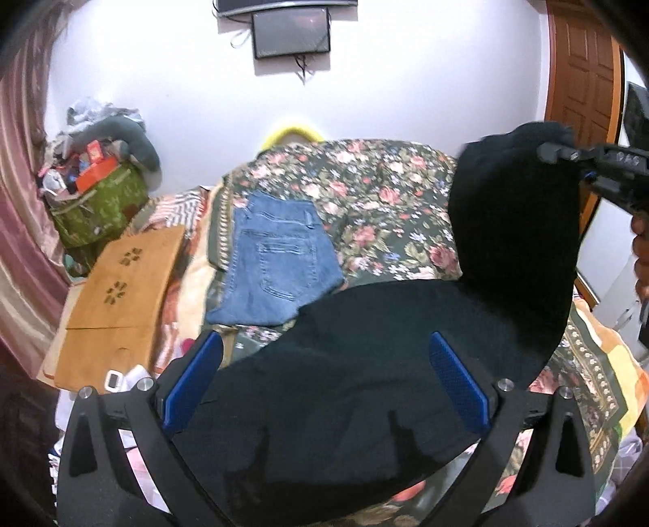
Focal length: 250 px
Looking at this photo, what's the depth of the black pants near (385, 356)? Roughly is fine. 23cm
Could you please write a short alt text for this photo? Grippers handle a black garment over a bed with a flowery cover and folded blue denim.
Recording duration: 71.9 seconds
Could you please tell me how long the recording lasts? The recording lasts 71.9 seconds.
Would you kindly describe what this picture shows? A gripper with blue pads is in front of a bed where a black garment is being held up by another gripper, with folded jeans and a brown folding table or board lying nearby.
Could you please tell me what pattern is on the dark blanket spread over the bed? A floral pattern with roses
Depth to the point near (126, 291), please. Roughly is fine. 45cm
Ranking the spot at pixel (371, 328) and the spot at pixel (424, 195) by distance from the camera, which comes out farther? the spot at pixel (424, 195)
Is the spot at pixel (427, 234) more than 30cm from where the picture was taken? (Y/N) Y
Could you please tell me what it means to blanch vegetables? Boil briefly, then cool in ice water
